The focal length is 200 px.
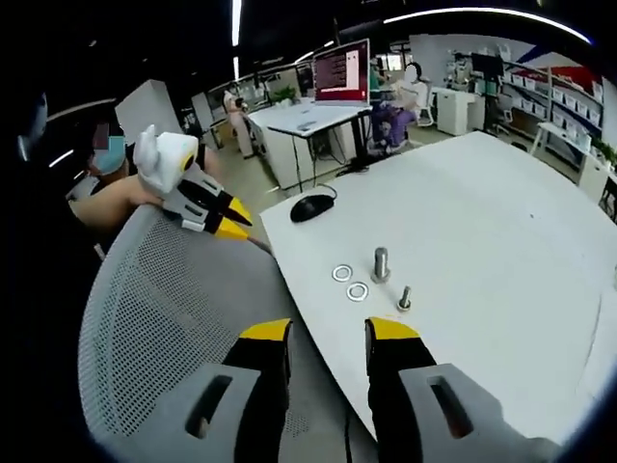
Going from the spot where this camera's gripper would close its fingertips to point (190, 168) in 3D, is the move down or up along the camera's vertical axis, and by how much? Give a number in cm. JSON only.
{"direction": "up", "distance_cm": 14.6}

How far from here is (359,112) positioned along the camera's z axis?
20.48 inches

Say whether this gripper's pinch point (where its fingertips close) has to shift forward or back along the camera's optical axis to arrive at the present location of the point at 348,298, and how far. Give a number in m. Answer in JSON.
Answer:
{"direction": "forward", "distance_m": 0.183}

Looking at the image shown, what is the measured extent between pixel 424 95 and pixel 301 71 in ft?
9.064

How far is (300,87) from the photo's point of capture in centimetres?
316.1

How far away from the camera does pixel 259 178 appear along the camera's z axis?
244.7 cm

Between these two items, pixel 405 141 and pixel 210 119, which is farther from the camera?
pixel 210 119

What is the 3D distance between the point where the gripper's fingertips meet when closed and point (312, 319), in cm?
19.0

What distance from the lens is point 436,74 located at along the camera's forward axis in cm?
251.7

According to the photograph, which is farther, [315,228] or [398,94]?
[398,94]

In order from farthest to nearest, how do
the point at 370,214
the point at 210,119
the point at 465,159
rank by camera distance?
the point at 210,119, the point at 465,159, the point at 370,214

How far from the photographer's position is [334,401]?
0.667ft

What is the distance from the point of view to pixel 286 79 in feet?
10.610

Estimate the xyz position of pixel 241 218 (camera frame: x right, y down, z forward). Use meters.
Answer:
(-0.115, -0.019, 0.285)

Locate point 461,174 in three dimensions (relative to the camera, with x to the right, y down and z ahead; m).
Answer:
(0.420, -0.171, 0.482)

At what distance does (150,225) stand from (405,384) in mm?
281

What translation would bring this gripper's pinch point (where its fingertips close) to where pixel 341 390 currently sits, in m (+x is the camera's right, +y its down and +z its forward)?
(0.019, 0.157, 0.085)

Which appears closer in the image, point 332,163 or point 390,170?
point 390,170

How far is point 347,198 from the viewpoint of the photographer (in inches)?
20.00

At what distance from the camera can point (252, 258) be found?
356 mm

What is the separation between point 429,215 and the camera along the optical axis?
397 millimetres

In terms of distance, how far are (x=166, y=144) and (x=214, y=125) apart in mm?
5086

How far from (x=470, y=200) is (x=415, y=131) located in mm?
2857

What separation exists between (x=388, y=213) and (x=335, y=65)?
0.582 m

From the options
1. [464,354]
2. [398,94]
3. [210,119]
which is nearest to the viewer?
[464,354]

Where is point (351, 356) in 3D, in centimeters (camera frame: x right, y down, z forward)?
(4.4, 17.2, 24.2)

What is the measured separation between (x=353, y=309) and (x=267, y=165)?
275.3cm
